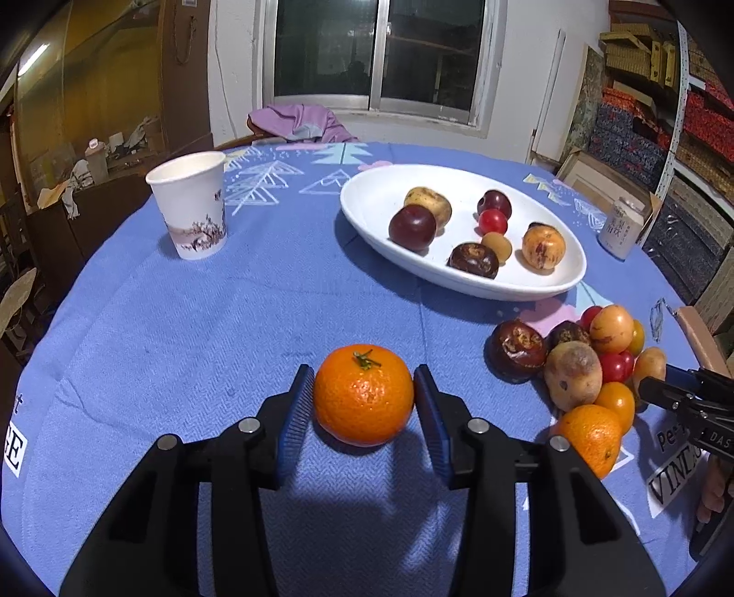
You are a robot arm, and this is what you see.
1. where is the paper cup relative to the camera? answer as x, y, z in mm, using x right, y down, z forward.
(-133, -89, 170)
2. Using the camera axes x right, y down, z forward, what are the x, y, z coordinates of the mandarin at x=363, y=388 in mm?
(0, 32, 103)
